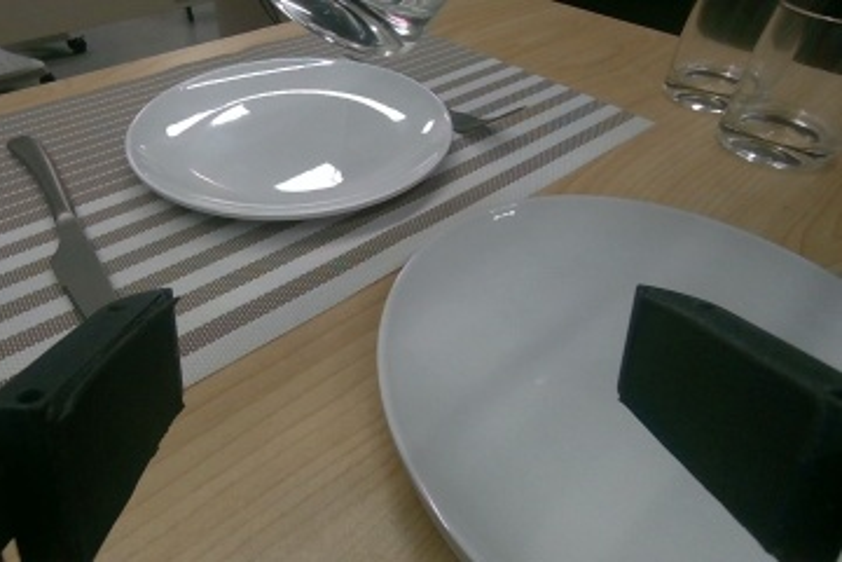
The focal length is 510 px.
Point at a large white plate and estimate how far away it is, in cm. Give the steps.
Pixel: (281, 139)
Edge pixels: (127, 139), (450, 139)
Size in the image = 450 - 127 = 323 px
Actual size ≈ 19.3 cm
Distance = focal length × actual size / size in the image = 510 × 19.3 / 323 = 30.5 cm
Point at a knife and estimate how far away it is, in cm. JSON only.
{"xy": [76, 263], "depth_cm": 24.4}
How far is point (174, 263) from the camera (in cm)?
25.1
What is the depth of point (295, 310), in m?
0.230
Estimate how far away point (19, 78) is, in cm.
161.7
